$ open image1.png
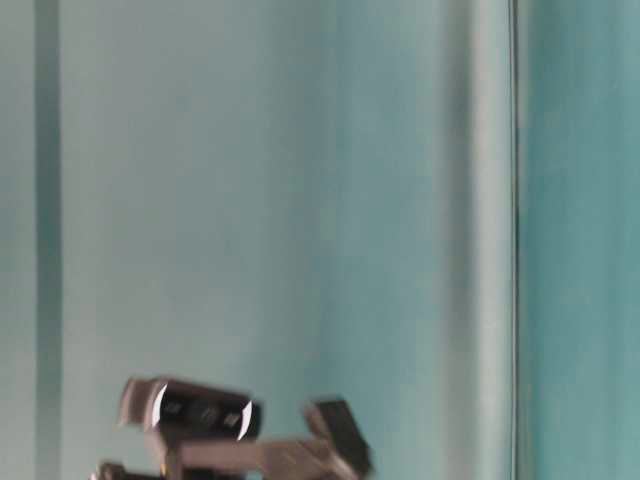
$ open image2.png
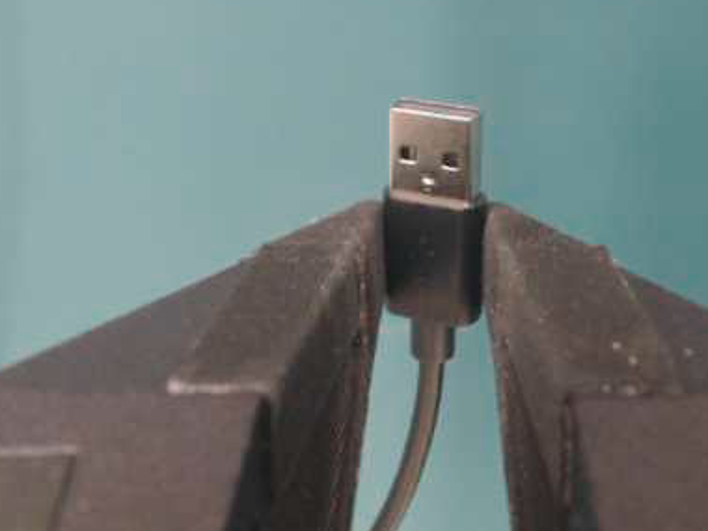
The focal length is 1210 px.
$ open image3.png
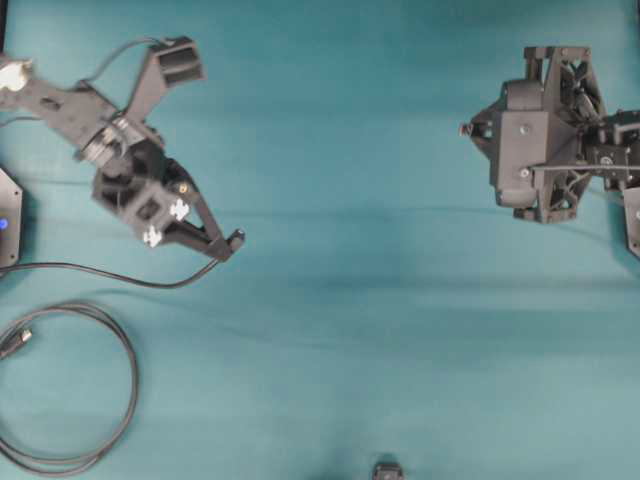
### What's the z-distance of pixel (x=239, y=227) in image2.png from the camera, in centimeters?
around 31.4 centimetres

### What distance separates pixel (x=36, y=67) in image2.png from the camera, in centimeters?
around 29.7 centimetres

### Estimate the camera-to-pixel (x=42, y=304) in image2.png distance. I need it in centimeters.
around 29.8 centimetres

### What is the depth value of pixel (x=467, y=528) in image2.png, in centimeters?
around 32.7 centimetres

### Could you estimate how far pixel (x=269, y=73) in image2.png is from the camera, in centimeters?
around 31.6 centimetres

